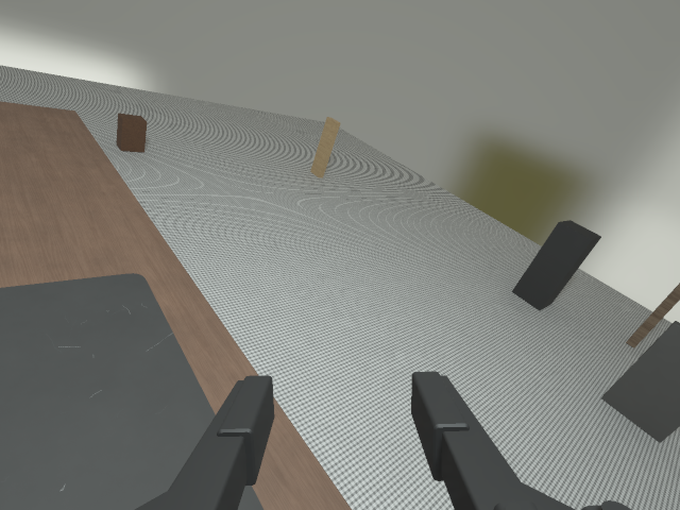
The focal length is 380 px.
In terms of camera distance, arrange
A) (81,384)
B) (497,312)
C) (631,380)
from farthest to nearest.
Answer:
(497,312) > (631,380) > (81,384)

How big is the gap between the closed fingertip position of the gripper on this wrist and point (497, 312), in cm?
264.4

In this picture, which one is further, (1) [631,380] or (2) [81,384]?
(1) [631,380]

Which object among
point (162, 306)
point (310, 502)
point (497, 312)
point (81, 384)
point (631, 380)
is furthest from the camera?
point (497, 312)

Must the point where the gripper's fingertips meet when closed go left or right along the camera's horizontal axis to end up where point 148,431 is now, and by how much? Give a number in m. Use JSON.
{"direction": "left", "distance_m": 0.197}

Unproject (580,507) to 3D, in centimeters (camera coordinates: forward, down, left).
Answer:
(142.3, 93.7, -89.4)

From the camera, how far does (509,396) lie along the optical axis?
6.007 ft

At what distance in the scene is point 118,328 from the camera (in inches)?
19.24

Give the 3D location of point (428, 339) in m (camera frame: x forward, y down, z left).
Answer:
(2.013, 0.444, -0.466)

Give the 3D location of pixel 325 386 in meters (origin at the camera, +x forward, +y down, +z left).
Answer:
(1.517, 0.519, 0.057)

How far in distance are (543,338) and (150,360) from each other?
251.7cm

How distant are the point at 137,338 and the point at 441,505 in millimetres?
1199

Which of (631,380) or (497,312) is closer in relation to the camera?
(631,380)

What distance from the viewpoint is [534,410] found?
180.6 cm

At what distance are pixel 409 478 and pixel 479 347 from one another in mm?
997

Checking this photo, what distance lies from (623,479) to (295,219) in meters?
2.223

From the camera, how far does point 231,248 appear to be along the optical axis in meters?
2.137

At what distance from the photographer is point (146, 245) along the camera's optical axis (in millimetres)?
653

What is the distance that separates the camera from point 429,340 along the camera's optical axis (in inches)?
79.07

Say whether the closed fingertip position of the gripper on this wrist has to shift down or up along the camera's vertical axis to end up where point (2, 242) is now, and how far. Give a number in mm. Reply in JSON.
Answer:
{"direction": "up", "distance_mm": 59}

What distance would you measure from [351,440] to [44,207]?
1146 mm

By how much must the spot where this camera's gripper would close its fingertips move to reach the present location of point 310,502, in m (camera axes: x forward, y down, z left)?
(0.274, 0.208, 0.030)

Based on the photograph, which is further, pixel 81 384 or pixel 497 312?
pixel 497 312

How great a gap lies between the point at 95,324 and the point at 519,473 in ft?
5.192

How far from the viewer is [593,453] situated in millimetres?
1691

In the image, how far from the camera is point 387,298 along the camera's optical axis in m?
2.229

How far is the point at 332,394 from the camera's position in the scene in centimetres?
149.1
